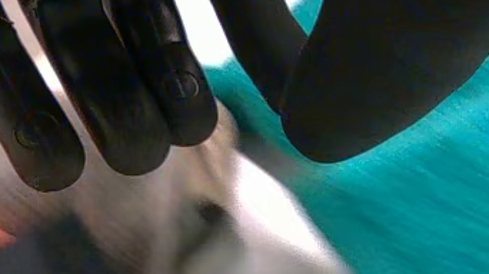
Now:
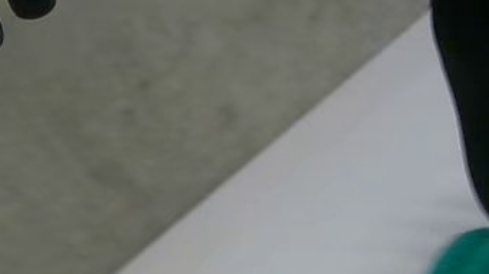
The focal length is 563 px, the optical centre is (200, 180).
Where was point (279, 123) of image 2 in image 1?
out of view
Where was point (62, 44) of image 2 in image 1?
out of view
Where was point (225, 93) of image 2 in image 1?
out of view
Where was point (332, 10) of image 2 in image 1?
out of view
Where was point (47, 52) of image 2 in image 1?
out of view
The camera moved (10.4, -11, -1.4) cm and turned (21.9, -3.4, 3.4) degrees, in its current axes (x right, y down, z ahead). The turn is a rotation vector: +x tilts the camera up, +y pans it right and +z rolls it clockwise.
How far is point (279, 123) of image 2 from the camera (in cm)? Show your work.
In image 1: out of view, so can't triangulate
Depth ≈ 79.5 cm
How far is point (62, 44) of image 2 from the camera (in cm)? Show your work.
In image 1: out of view, so can't triangulate
Depth ≈ 66.8 cm
